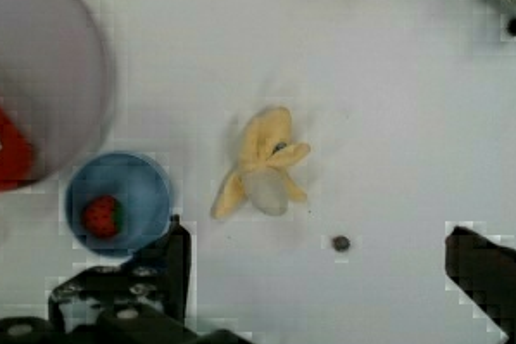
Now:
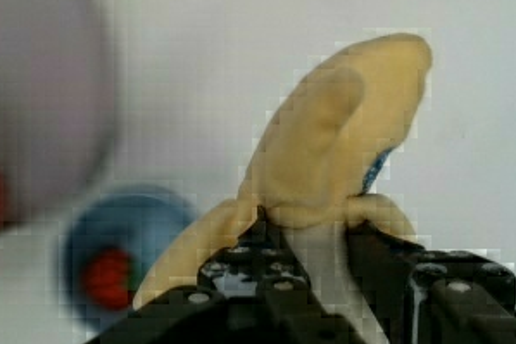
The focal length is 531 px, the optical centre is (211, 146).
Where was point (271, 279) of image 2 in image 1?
on the gripper
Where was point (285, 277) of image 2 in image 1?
on the gripper
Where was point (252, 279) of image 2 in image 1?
on the gripper
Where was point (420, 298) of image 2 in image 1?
on the gripper
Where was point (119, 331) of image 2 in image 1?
on the gripper
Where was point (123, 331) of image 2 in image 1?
on the gripper
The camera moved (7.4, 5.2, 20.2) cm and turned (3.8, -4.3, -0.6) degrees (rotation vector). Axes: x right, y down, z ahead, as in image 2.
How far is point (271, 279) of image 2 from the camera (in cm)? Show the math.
Match in image 1: it moves with the camera, so can't triangulate
Estimated depth ≈ 11.7 cm
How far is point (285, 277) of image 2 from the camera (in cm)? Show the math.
Match in image 1: it moves with the camera, so can't triangulate
Estimated depth ≈ 12.0 cm
